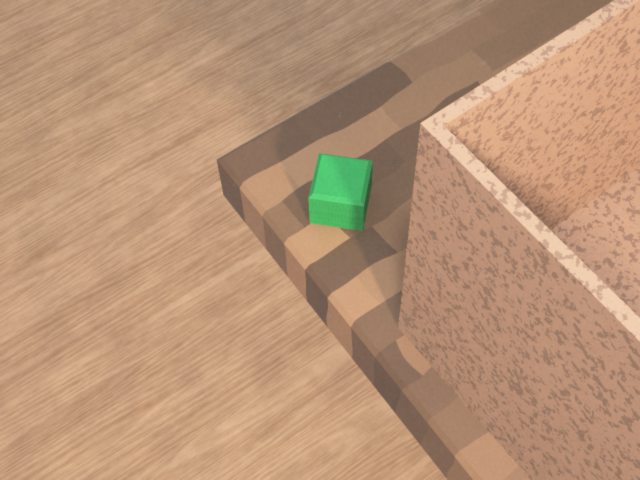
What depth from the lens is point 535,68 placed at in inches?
10.21

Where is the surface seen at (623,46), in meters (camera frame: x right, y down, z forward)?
(0.087, -0.056, 0.286)

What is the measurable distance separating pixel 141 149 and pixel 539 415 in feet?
4.02

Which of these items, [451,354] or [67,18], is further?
[67,18]

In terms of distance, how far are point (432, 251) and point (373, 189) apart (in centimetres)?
9.8

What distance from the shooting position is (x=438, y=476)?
3.945 feet

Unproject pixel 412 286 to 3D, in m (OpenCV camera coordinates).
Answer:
(0.030, 0.015, 0.319)

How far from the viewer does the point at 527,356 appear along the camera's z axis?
0.897 ft

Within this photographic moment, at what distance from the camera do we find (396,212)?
1.240 feet

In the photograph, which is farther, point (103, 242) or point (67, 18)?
point (67, 18)

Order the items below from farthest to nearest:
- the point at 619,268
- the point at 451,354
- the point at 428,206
1. the point at 619,268
2. the point at 451,354
3. the point at 428,206

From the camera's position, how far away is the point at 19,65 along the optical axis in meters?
1.54

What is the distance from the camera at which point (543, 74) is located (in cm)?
26.5

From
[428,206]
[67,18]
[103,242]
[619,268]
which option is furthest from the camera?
[67,18]

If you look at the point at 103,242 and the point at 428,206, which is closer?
the point at 428,206

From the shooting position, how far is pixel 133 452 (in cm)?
122.6

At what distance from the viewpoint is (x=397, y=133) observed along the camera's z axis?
0.40 metres

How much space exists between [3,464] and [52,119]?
0.53 meters

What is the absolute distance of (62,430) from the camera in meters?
1.24

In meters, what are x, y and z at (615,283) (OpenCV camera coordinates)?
(0.106, 0.016, 0.357)

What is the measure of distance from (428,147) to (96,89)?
1331 mm

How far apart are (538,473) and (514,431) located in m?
0.02

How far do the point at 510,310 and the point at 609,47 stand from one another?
0.08 m
